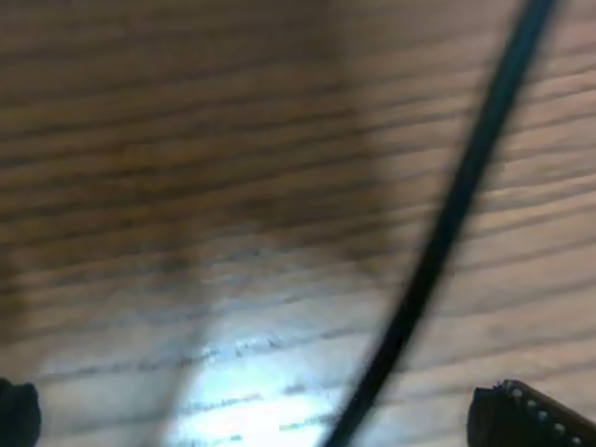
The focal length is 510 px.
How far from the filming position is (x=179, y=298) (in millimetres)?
115

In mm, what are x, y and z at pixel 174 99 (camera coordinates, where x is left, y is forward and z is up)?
(27, 109, 27)

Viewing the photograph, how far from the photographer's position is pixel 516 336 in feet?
0.468

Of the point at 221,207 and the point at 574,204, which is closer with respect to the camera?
the point at 221,207

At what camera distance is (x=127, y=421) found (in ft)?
0.381

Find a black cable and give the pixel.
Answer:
(458, 199)

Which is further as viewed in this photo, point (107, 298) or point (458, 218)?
point (458, 218)

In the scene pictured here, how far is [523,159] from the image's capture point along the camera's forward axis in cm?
13.5

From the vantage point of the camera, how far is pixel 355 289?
0.127m

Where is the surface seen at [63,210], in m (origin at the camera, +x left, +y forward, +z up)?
(0.050, 0.105, 0.003)

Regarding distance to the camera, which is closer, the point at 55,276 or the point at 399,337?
the point at 55,276

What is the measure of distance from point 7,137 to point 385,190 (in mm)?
85

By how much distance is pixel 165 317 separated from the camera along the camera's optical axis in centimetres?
11.5

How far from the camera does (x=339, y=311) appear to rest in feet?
0.416

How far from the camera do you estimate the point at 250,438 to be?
125mm

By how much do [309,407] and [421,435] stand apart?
0.034 metres

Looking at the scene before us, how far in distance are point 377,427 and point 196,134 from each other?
0.289ft

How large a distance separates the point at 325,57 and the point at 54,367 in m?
0.093
